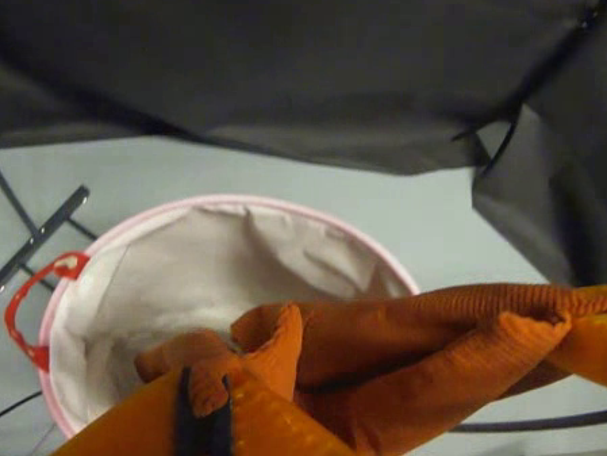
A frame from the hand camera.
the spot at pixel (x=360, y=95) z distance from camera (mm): 806
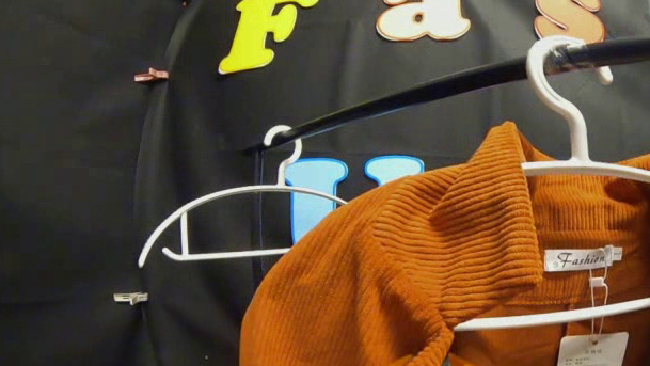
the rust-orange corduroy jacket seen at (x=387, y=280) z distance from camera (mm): 136
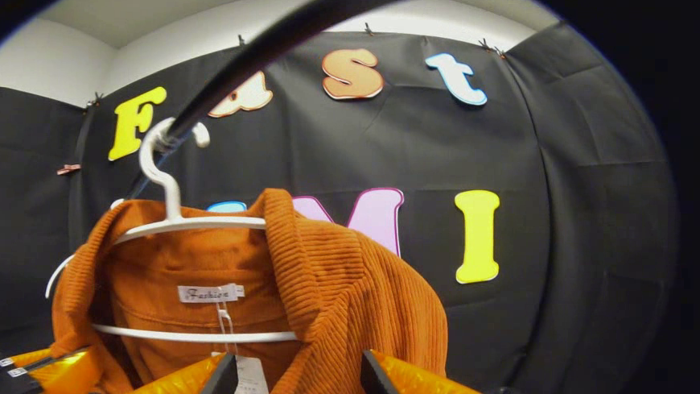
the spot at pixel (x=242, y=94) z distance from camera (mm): 745
